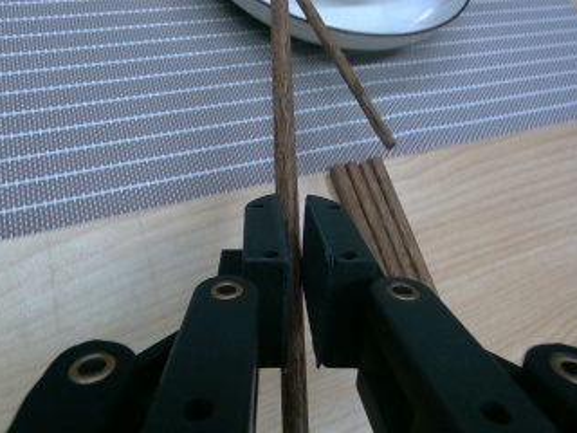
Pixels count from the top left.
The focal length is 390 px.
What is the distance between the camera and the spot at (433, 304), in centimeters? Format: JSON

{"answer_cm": 7.2}

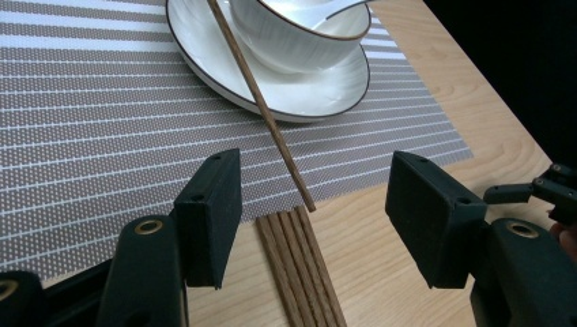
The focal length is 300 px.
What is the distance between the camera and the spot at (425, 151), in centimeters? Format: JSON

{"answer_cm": 30.5}

